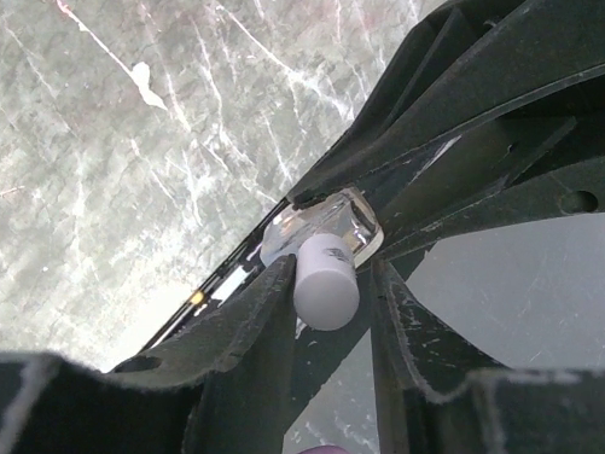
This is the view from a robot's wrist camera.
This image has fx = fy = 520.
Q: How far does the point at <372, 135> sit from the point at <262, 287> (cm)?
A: 7.2cm
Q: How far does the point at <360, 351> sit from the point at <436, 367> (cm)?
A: 36.6cm
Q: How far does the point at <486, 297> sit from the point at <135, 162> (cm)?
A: 32.4cm
